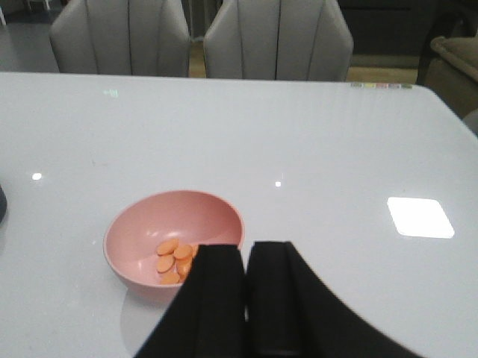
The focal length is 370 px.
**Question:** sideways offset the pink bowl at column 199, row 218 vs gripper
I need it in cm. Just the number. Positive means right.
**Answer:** -4.8

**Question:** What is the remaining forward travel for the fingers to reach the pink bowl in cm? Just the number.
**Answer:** 28.2

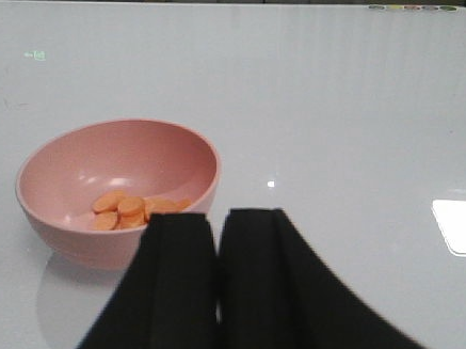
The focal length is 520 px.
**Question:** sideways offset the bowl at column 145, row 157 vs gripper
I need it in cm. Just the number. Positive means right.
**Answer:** -5.3

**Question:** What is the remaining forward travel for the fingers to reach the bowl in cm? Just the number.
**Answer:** 28.2

